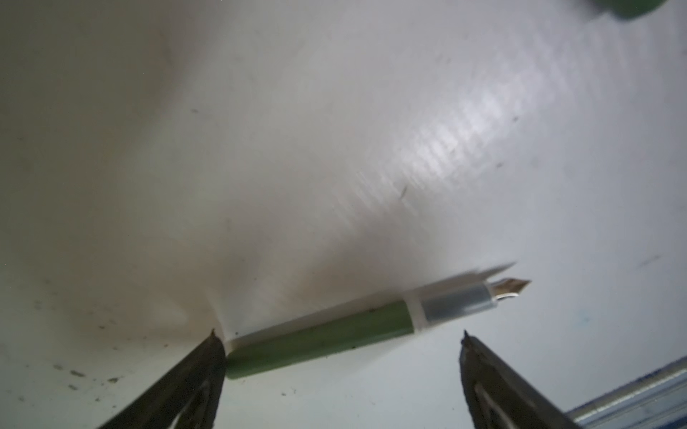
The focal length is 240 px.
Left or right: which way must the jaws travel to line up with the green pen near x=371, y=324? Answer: right
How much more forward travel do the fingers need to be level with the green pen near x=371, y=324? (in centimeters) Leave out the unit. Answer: 0.6
